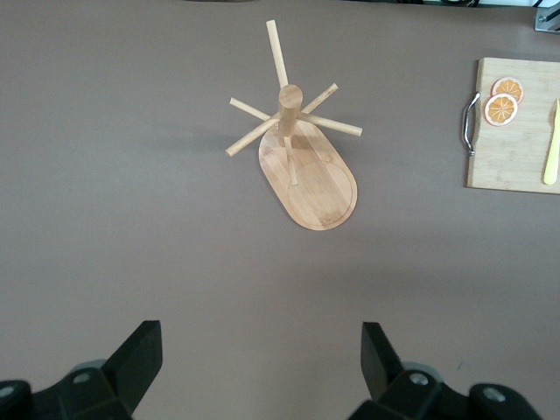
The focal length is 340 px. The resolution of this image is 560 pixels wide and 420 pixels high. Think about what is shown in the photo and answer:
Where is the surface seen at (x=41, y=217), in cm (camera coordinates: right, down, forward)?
(-44.9, 0.7, 62.7)

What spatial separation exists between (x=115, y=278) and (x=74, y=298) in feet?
0.288

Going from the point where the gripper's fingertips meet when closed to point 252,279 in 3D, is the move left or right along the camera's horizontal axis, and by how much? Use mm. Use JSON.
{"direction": "left", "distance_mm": 47}

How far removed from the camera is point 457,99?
634mm

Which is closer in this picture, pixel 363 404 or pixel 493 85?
pixel 363 404

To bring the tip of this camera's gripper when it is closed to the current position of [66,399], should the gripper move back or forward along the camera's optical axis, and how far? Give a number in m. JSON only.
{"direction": "back", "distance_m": 0.068}

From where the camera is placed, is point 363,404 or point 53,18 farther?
point 53,18

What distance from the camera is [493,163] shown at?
2.055 feet

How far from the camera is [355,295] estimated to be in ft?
2.133

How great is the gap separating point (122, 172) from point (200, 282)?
0.250 meters

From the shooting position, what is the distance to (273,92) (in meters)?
0.626

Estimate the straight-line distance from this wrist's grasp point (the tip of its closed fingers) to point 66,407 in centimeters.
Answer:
8.7

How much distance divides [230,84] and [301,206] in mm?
260

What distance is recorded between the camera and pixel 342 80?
628 mm

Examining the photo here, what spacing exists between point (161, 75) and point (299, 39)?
0.263m

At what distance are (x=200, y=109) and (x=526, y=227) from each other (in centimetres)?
66.1

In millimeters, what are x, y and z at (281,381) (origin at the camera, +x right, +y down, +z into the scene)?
(-3, 325, 657)

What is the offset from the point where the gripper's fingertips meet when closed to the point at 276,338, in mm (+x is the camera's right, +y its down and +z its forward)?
(-2, 177, 487)

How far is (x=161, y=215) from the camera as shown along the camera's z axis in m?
0.633

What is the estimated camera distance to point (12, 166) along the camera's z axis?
0.620 m

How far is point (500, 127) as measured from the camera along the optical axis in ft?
2.043

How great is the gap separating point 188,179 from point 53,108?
0.278m

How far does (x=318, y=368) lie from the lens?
657 millimetres

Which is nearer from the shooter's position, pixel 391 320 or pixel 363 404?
pixel 363 404

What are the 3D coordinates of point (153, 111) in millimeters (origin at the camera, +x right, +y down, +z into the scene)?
(-238, -188, 622)
